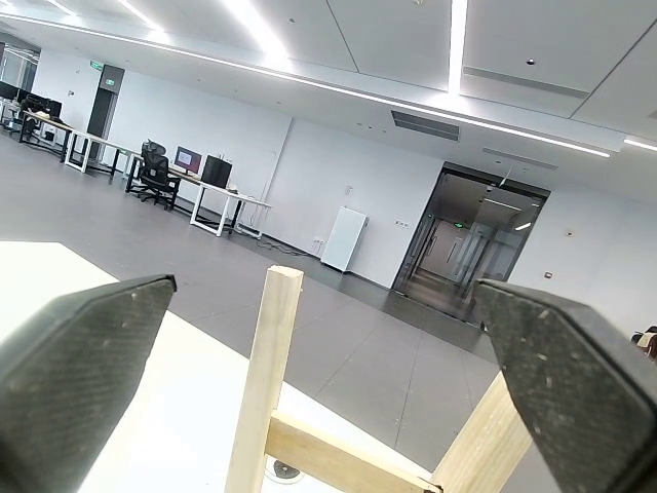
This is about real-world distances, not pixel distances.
1. What's the straight distance from the point at (92,273) over to the point at (174,446)?
45.6 cm
2. Of the point at (92,273) and the point at (174,446), which lies nearer to the camera?
The point at (174,446)
3. Who's closer to the camera, the point at (80,391) or the point at (16,283)?
The point at (80,391)
4. Could you tell me how far apart the point at (204,355) and the point at (134,293) really are?
45.3 cm
5. Guess how far the point at (204,355) is from the lens.
48.0 cm
